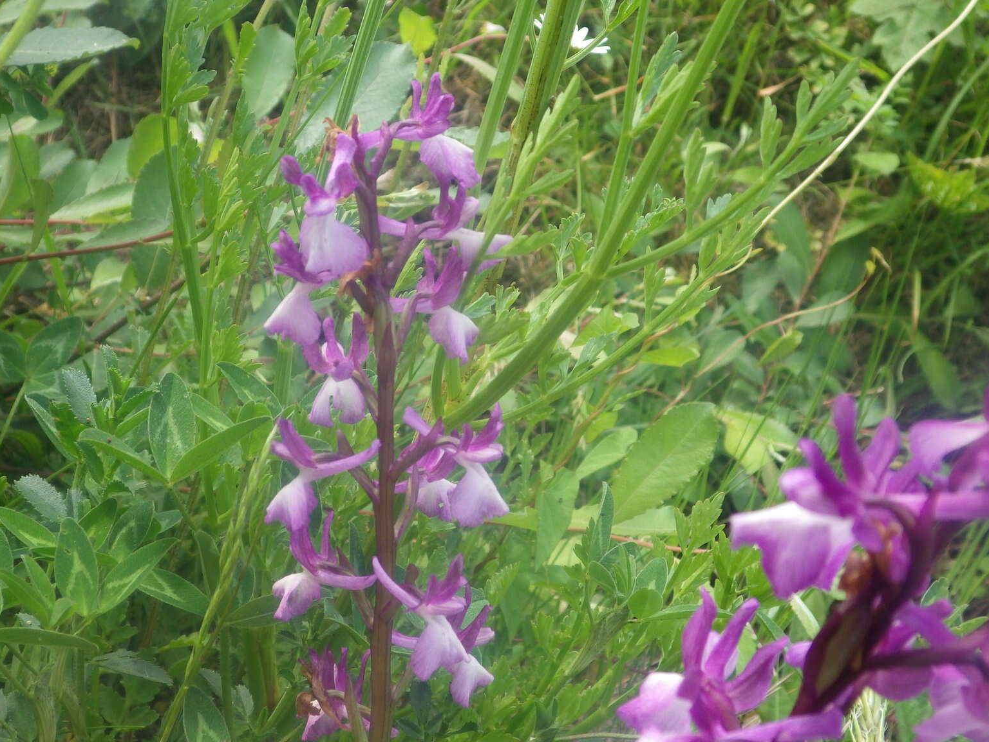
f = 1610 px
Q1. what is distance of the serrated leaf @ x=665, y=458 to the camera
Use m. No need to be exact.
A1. around 0.34 m

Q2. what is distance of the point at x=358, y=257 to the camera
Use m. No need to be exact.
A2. around 0.22 m

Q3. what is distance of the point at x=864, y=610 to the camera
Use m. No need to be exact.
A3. around 0.17 m

